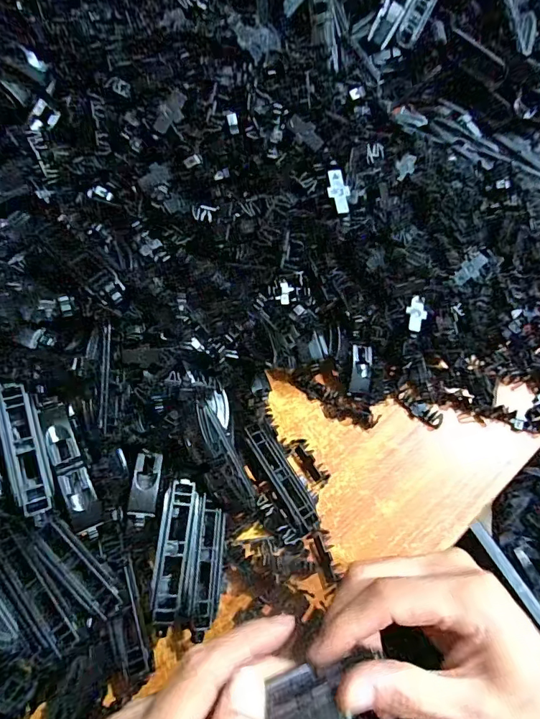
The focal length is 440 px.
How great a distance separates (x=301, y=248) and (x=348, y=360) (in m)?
0.09

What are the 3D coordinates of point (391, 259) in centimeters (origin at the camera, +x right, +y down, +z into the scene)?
(8.2, -6.8, 29.5)

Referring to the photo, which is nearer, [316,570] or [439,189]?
[316,570]

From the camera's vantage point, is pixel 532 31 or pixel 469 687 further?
pixel 532 31

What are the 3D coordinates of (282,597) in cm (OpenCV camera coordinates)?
(0.7, 14.1, 25.8)

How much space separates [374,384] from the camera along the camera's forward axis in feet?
1.02

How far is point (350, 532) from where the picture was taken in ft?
0.91

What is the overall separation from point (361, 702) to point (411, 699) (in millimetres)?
20

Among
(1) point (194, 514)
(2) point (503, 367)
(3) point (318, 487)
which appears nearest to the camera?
(1) point (194, 514)

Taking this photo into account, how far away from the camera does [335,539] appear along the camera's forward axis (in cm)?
27.6

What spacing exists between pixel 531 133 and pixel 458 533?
14.73 inches

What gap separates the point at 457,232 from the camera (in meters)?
0.33

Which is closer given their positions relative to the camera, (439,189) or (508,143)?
(439,189)

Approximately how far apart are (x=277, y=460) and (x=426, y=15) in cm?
45.4

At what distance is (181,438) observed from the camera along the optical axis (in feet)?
0.85

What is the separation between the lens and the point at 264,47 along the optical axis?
27.1 centimetres

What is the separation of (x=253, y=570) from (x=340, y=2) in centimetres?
51.1

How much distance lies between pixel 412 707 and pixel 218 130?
0.979 feet

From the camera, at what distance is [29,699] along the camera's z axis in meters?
0.22

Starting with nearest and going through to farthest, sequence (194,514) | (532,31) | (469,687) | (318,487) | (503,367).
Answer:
(469,687) < (194,514) < (318,487) < (503,367) < (532,31)

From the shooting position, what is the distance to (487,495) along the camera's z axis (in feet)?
0.94

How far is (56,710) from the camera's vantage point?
0.22 m

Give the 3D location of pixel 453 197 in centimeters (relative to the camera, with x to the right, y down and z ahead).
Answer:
(14.1, -12.4, 33.5)
